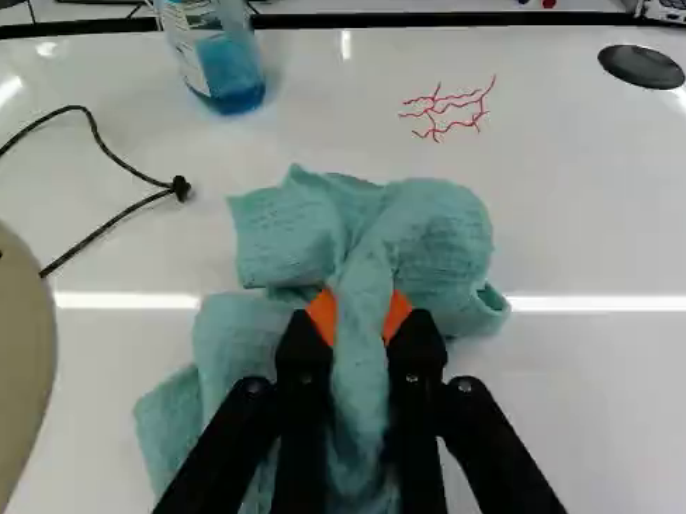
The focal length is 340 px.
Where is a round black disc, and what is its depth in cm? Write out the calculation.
Pixel: (640, 65)
Endpoints: (600, 54), (684, 79)
Span in the image = √((684 - 600)² + (79 - 54)²) = 88 px
Physical span ≈ 9.0 cm
Distance from the camera = focal length · physical span / span in the image = 340 · 9.0 / 88 = 34.8 cm
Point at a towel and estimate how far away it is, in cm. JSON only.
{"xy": [415, 236], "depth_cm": 14.8}
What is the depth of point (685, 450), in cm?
16.7
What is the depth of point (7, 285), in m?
0.216
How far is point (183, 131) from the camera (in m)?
0.309
